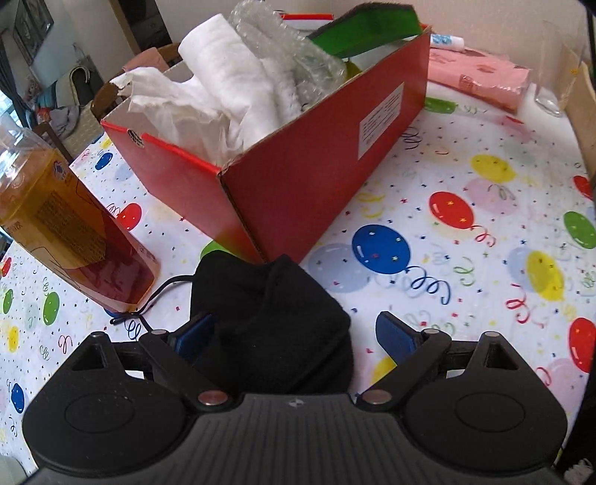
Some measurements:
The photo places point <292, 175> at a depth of 5.3 inches.
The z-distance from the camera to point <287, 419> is 2.0 inches.
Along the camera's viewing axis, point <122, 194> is 11.5 inches out.
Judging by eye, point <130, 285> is 7.4 inches from the camera.
